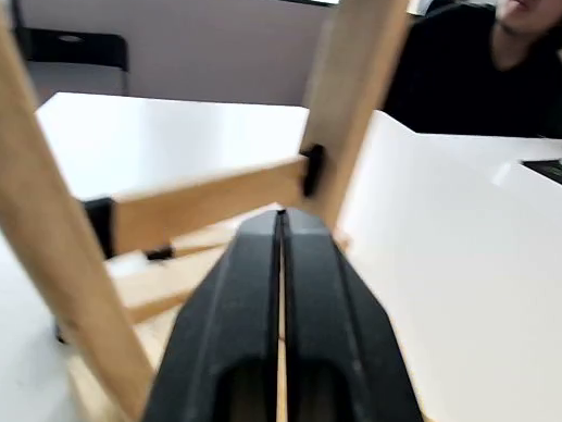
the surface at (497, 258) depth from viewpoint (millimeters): 357
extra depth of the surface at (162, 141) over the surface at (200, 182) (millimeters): 326
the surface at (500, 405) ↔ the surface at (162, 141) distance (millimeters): 475
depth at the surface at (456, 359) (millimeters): 240
